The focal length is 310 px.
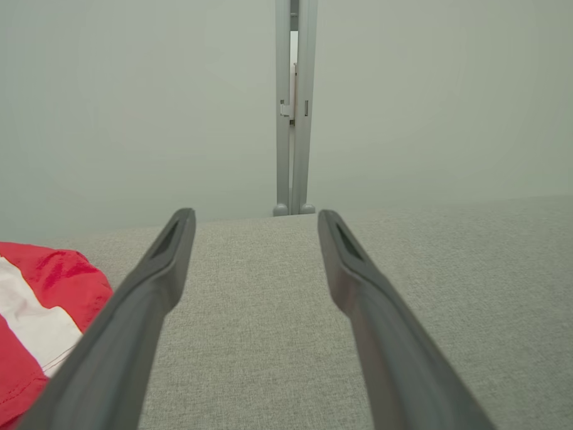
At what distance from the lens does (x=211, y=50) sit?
61.2 cm

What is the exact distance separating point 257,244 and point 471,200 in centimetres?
77.9

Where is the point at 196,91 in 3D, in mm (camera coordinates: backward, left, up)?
(-640, 194, 269)

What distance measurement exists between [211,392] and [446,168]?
2.753 ft

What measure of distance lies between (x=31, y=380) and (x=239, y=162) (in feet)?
1.96

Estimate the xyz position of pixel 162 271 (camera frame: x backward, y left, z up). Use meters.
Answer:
(-0.076, 0.032, -0.014)

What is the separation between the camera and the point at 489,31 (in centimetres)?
72.5

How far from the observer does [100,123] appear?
0.62 metres

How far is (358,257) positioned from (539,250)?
42.4 centimetres

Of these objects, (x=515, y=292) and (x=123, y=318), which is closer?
(x=123, y=318)

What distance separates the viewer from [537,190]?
975 mm

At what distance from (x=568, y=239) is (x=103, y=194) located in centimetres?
84.7

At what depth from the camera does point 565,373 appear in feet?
0.83

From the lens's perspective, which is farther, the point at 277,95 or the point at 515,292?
the point at 277,95

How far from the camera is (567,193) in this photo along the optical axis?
100.4cm

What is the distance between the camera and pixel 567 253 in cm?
39.9

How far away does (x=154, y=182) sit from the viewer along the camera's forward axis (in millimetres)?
705

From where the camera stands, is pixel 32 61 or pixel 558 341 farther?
pixel 32 61

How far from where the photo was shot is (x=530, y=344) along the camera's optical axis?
0.27m

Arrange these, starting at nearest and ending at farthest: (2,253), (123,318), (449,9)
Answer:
(123,318)
(2,253)
(449,9)

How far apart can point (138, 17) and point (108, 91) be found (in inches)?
6.29

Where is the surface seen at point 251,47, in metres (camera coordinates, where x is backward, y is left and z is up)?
(-0.629, 0.073, 0.355)

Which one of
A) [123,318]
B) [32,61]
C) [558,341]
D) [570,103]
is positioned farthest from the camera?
[570,103]
